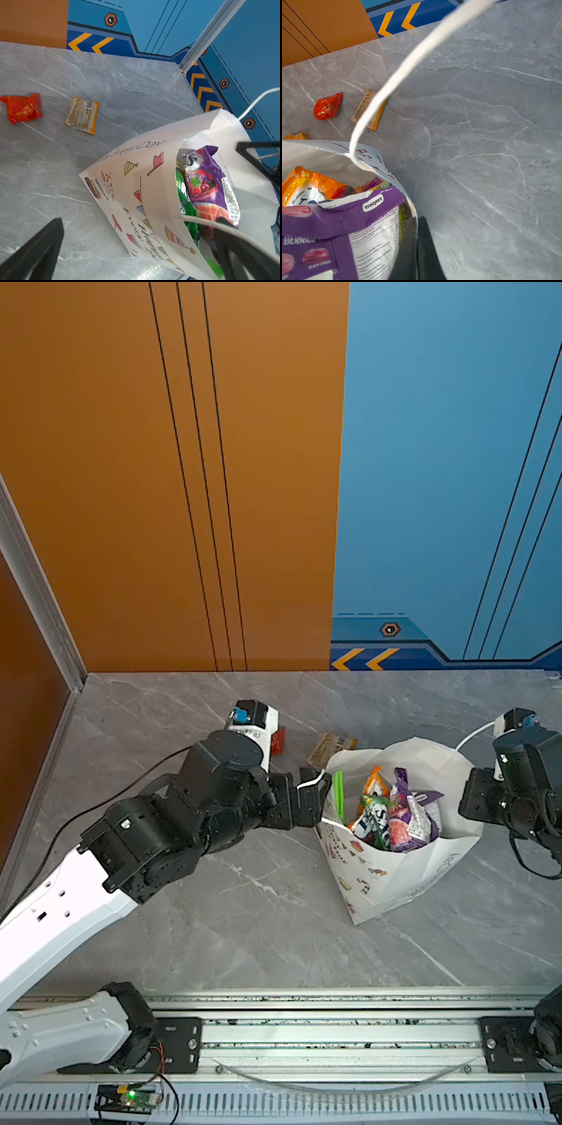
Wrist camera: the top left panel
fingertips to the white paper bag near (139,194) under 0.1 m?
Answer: yes
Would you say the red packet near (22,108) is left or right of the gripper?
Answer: left
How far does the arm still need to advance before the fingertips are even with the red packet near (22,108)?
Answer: around 0.294 m
